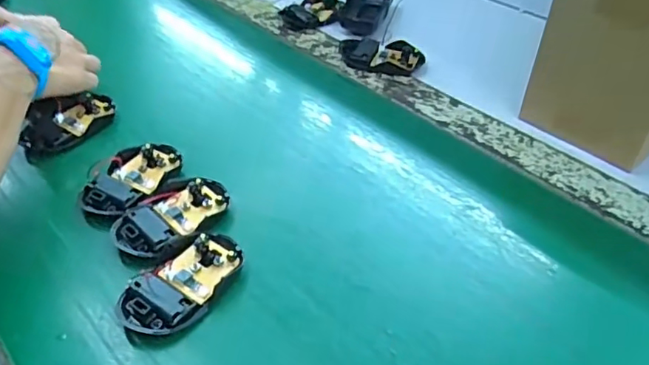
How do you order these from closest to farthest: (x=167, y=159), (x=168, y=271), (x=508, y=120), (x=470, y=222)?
1. (x=168, y=271)
2. (x=470, y=222)
3. (x=167, y=159)
4. (x=508, y=120)

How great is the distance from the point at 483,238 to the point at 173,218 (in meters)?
0.245

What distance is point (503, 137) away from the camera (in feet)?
1.718

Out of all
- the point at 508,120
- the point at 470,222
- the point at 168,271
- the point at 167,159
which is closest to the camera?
the point at 168,271

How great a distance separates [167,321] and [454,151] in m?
0.294

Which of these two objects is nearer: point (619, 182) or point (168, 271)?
point (168, 271)

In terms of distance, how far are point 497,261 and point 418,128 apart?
6.84 inches

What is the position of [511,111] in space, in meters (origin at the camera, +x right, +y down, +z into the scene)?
(0.191, -0.073, 0.561)

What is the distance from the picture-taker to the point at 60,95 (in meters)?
0.539

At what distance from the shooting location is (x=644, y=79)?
1.423 feet

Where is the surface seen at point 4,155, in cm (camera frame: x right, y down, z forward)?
(-23.7, -2.0, 40.8)

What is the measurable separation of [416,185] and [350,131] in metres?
0.094

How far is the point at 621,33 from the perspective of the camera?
43.3cm

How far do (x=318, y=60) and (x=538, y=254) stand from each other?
34.7 centimetres

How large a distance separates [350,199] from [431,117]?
0.483ft

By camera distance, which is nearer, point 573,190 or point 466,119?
point 573,190

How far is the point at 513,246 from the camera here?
42.2cm

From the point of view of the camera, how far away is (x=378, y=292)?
1.273ft

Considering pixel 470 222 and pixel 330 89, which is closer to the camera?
pixel 470 222

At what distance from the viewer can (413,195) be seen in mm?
467

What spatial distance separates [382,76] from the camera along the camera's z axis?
23.89 inches

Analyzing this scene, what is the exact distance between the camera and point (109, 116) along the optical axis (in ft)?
1.829

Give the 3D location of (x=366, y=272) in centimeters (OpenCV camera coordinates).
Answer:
(3.0, 6.5, 40.1)
